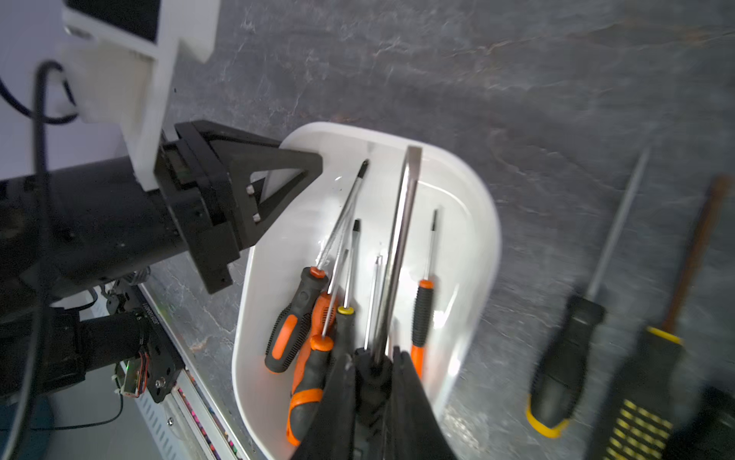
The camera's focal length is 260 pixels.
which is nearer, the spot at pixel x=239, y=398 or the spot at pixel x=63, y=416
The spot at pixel x=239, y=398.

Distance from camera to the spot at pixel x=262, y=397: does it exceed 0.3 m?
No.

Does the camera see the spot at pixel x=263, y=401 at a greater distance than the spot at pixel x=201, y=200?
Yes.

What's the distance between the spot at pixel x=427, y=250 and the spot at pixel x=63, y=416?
0.722 m.

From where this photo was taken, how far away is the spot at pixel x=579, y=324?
0.164 m.

